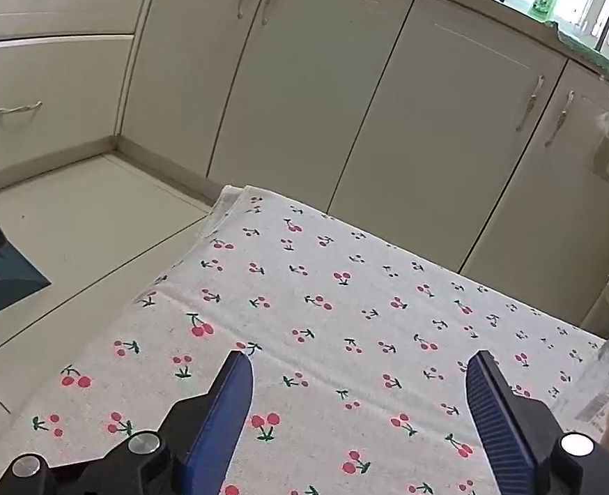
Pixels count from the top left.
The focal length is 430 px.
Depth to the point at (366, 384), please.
It's 23.6 centimeters away.
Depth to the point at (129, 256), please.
It's 94.0 centimeters away.
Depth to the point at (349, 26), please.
It's 91.3 centimeters away.
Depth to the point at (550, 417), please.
It's 7.9 centimeters away.
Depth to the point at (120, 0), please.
It's 97.9 centimeters away.
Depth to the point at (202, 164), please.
It's 121.3 centimeters away.
